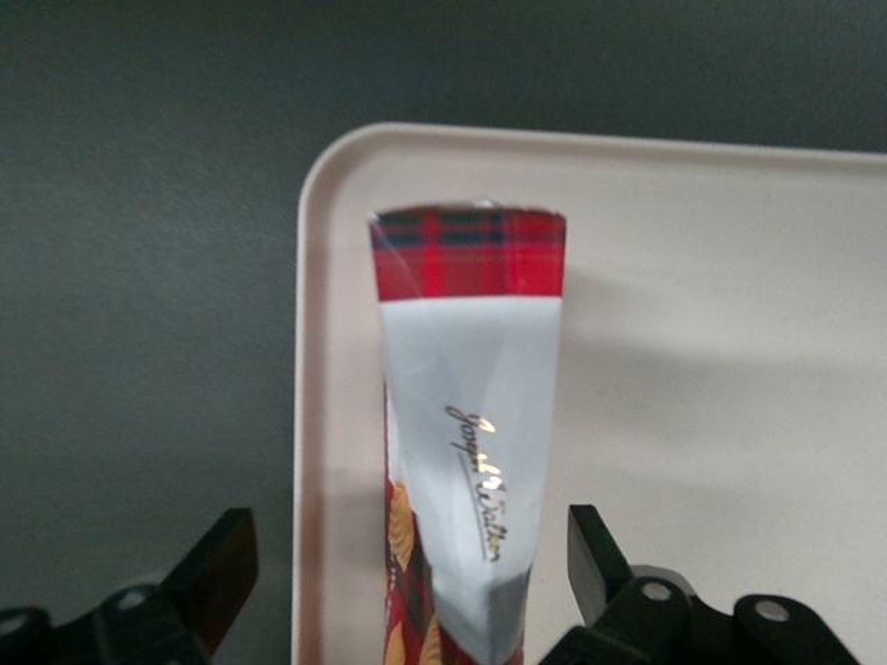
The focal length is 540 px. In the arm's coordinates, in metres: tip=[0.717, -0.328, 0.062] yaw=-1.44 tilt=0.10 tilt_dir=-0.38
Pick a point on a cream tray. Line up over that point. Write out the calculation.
Cream tray: pixel (692, 277)
Going straight down, the gripper lands at: (407, 511)
Offset right in the image ~ 0.114 m
Offset up in the image ~ 0.072 m
Image right, in the arm's axes = (cos(yaw), sin(yaw)) = (cos(-1.44), sin(-1.44)) = (0.130, -0.991)
Image up, in the arm's axes = (-sin(yaw), cos(yaw)) = (0.991, 0.130)
Move = offset right * image right + offset up * image up = 0.114 * (0.130, -0.991) + 0.072 * (0.991, 0.130) = (0.086, -0.104) m
New position = tip + move = (0.717, -0.328) + (0.086, -0.104) = (0.803, -0.432) m
Length of the move = sqrt(0.086**2 + (-0.104)**2) = 0.135 m
Lined up to begin with (within 0.02 m)? 0.135 >= 0.02, so no
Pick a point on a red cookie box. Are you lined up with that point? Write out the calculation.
Red cookie box: pixel (471, 416)
Going straight down, the gripper lands at: (407, 511)
Offset right in the image ~ 0.014 m
Offset up in the image ~ 0.040 m
Image right, in the arm's axes = (cos(yaw), sin(yaw)) = (cos(-1.44), sin(-1.44)) = (0.130, -0.991)
Image up, in the arm's axes = (-sin(yaw), cos(yaw)) = (0.991, 0.130)
Move = offset right * image right + offset up * image up = 0.014 * (0.130, -0.991) + 0.040 * (0.991, 0.130) = (0.041, -0.009) m
New position = tip + move = (0.717, -0.328) + (0.041, -0.009) = (0.758, -0.337) m
Length of the move = sqrt(0.041**2 + (-0.009)**2) = 0.042 m
Lined up (within 0.02 m)? 0.042 >= 0.02, so no
